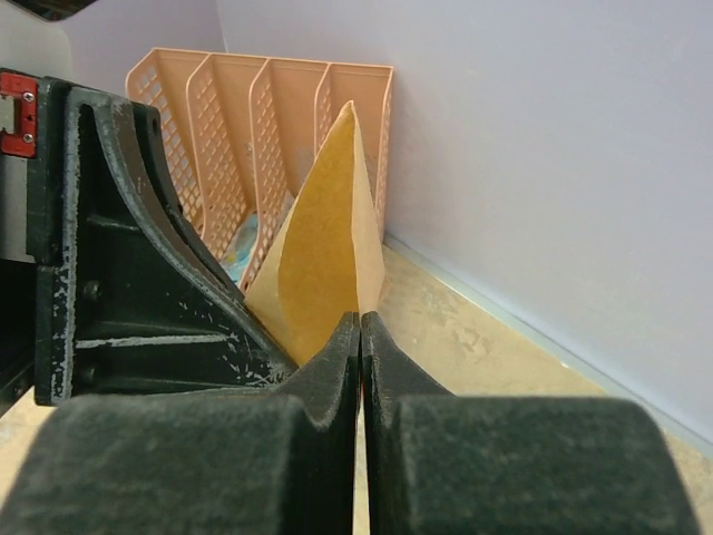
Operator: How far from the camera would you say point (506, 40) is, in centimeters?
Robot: It's roughly 44.2 cm from the lens.
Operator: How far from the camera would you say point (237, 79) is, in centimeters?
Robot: It's roughly 58.2 cm from the lens.
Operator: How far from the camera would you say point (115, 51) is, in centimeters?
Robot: It's roughly 64.5 cm from the lens.
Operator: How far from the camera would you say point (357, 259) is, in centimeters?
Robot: It's roughly 15.2 cm from the lens.
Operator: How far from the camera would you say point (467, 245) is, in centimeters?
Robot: It's roughly 64.8 cm from the lens.
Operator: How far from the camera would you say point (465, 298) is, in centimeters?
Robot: It's roughly 66.2 cm from the lens.
